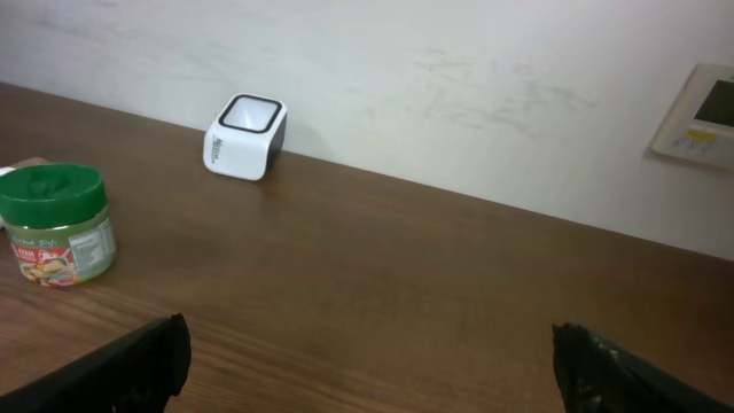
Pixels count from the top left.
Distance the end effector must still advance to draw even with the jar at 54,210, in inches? 7 inches
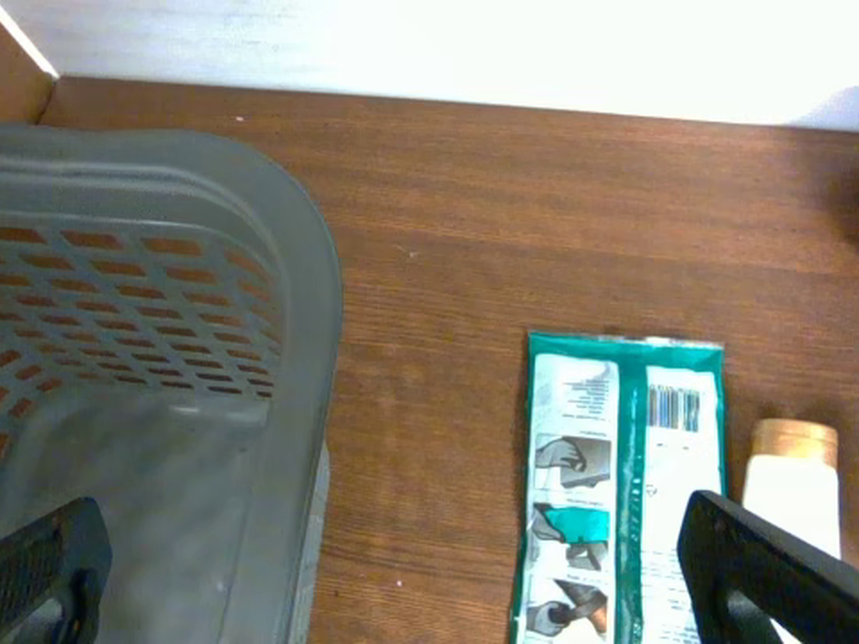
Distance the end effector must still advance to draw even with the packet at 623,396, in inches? 11 inches
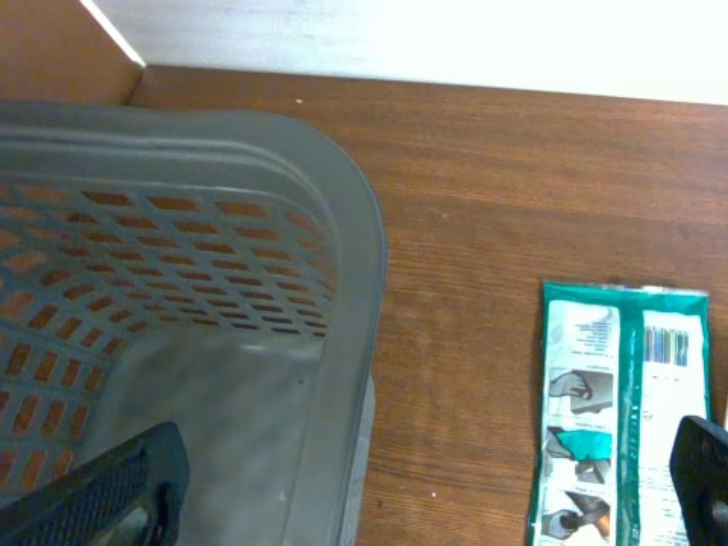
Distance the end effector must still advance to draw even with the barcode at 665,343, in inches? 11 inches
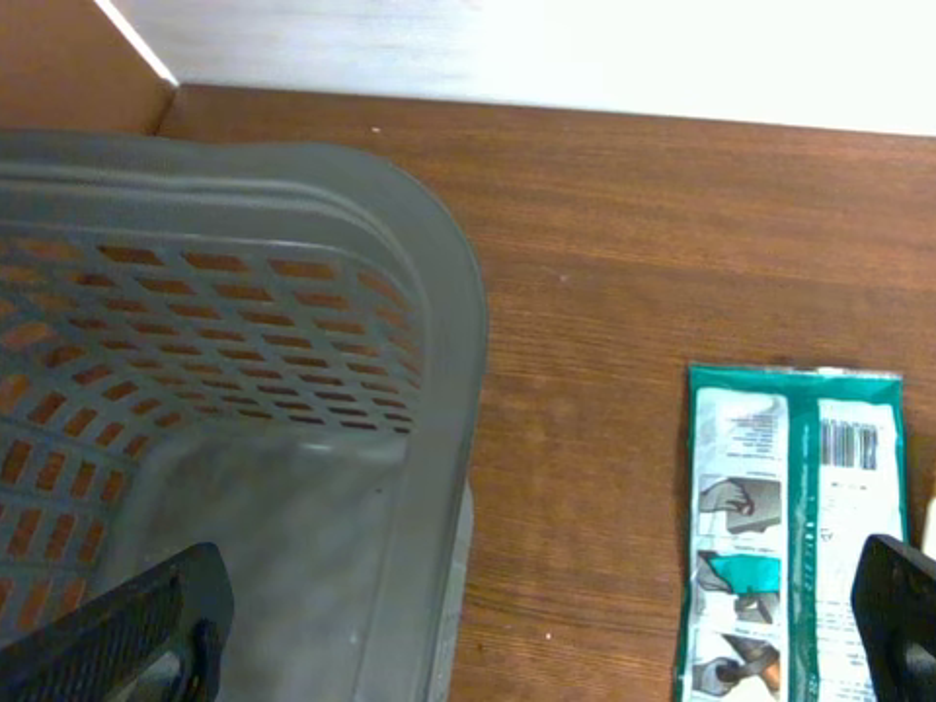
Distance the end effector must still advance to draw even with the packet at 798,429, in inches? 11 inches
